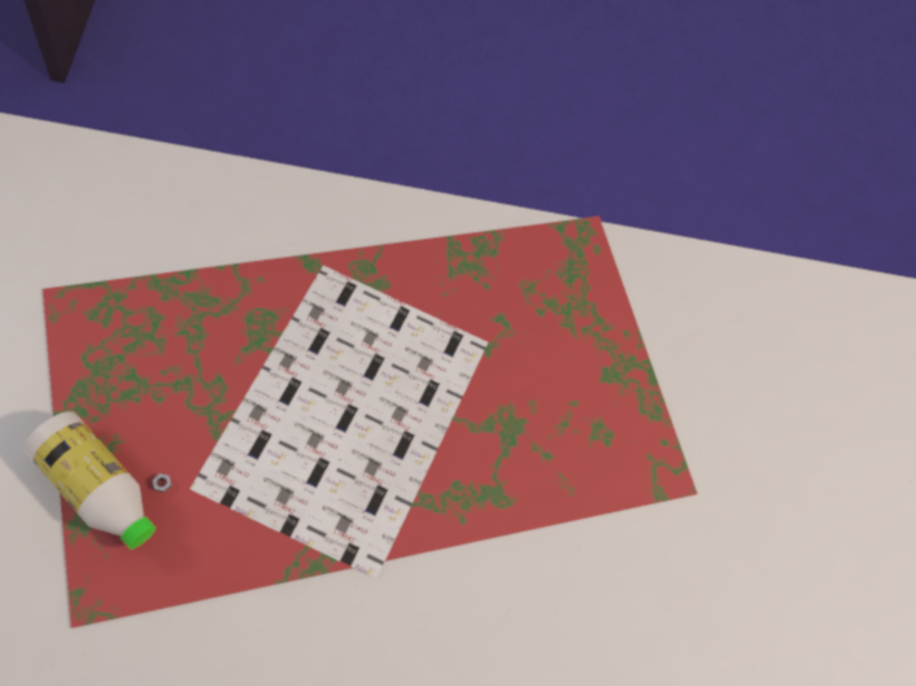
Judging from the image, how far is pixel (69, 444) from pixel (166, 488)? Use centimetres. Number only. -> 10
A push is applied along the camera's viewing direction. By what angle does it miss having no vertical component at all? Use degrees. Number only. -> 63
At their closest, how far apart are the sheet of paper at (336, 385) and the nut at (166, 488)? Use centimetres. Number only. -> 2
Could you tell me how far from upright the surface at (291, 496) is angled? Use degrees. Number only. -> 90
